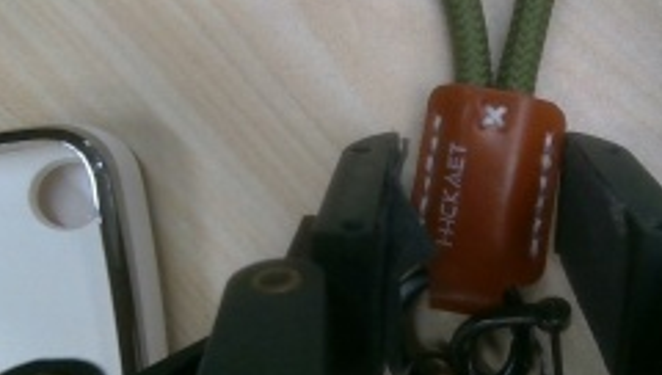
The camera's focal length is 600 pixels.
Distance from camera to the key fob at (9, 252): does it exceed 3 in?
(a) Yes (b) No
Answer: a
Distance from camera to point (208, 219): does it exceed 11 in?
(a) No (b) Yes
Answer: a
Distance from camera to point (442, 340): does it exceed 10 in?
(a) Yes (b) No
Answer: b
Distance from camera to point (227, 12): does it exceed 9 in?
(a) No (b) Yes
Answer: a
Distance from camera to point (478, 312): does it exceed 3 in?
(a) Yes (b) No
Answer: a
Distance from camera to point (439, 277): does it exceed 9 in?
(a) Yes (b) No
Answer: b
